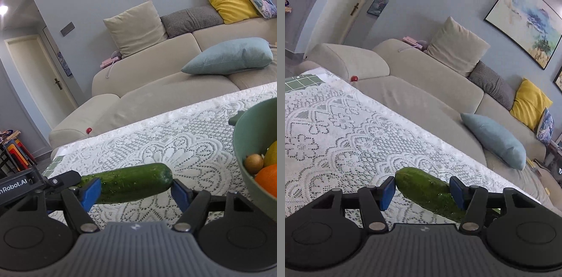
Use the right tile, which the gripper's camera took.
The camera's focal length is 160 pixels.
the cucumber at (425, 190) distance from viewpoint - 143mm.
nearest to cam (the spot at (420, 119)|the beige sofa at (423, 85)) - The spot at (420, 119).
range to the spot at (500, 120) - 1261mm.
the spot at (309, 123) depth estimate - 267mm.
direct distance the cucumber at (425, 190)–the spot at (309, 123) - 281mm.
